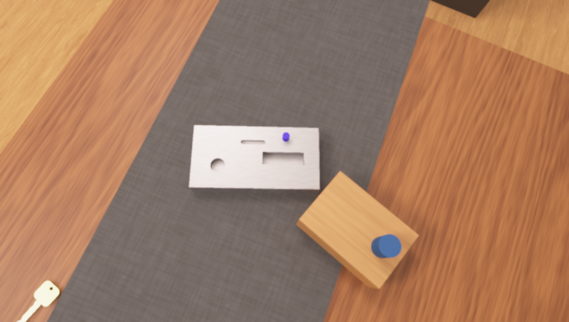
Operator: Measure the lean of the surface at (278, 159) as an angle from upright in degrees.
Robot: 90
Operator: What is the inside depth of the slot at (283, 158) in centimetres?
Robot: 1.2
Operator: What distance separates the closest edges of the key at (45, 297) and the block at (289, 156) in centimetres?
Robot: 17.2
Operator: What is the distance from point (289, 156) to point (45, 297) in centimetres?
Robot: 30.2
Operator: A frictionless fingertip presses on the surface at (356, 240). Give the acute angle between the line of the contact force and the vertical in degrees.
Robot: 0
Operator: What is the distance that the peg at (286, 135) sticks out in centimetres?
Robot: 1.0
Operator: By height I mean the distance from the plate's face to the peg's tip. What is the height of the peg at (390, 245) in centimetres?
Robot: 2.8
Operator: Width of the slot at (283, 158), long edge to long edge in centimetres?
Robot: 1.5
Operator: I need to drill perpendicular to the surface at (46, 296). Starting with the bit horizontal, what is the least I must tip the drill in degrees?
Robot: 90
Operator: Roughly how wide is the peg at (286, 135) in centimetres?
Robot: 0.8
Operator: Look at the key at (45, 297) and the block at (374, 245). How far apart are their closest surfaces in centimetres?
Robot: 26.4
